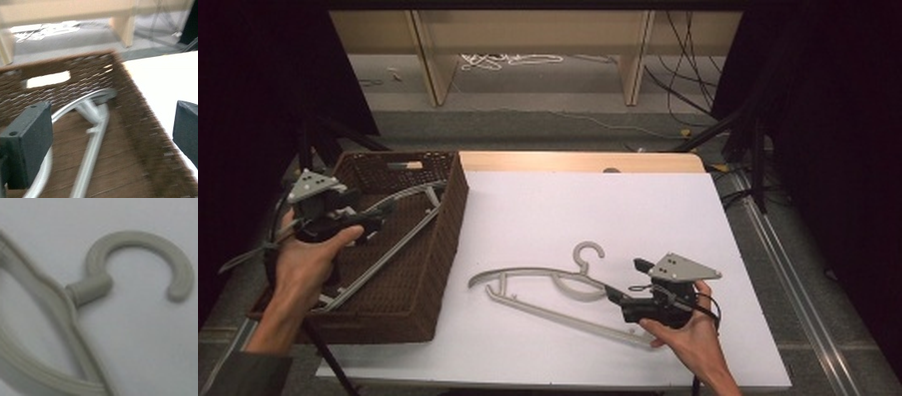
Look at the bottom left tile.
how far away is pixel [6, 346] from the camera in this shot
[a] 31.5 centimetres
[b] 20.2 centimetres
[c] 12.9 centimetres
[b]

In this image, is pixel [142, 297] over 13 centimetres away from the camera?
[a] No
[b] Yes
[b]

In this photo, does pixel [131, 320] lie less than 10 centimetres from the point the shot was taken from?
[a] Yes
[b] No
[b]

Give me the depth of pixel [60, 305].
[a] 6.3 centimetres
[b] 11.8 centimetres
[c] 22.1 centimetres
[c]

Checking: how far is pixel [193, 273] from my camera right now?
[a] 25.2 centimetres
[b] 16.2 centimetres
[a]

